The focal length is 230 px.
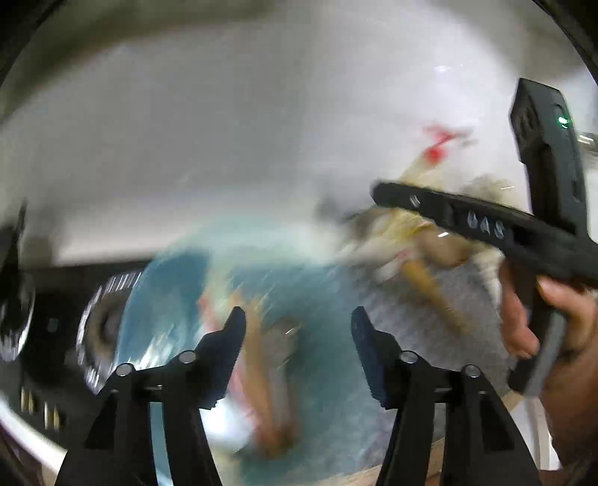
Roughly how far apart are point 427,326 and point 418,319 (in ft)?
0.073

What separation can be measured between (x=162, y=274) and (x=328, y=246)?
316 millimetres

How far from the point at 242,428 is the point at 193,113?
1.499ft

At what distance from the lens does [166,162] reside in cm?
34.2

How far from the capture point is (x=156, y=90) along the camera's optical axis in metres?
0.242

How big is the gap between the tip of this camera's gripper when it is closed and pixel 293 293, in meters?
0.250

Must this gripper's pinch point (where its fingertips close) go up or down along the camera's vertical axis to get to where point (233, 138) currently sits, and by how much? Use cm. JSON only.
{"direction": "up", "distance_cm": 22.9}

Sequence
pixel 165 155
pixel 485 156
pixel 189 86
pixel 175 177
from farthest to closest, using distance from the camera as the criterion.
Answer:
pixel 485 156, pixel 175 177, pixel 165 155, pixel 189 86

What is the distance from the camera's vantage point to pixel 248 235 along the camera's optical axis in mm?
461

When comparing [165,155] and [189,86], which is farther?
[165,155]

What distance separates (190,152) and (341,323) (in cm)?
38.7

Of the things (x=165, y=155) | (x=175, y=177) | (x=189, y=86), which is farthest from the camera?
(x=175, y=177)

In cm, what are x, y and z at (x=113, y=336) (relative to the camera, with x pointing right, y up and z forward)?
(-27.3, -12.2, 24.0)

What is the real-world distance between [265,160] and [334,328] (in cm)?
31.0

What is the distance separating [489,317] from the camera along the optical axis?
0.380m

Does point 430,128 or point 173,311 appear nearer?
point 173,311

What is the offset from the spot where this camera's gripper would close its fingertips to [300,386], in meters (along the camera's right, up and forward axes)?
(0.003, -0.147, 0.147)

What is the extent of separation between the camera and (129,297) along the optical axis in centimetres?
28.1

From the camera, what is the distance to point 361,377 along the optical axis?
0.961ft

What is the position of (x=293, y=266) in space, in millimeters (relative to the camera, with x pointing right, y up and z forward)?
(-9, -24, 415)

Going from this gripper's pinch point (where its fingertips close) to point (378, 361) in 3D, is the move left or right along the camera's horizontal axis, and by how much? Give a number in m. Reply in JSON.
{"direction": "right", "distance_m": 0.034}

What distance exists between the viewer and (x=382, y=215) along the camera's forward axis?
457 millimetres

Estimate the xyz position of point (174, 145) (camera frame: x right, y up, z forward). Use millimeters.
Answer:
(-214, 185, 326)

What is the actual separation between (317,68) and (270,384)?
18.25 inches

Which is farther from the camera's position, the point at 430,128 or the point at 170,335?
the point at 430,128

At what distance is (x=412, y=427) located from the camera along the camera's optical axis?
0.161 feet

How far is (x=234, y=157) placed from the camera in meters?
0.371
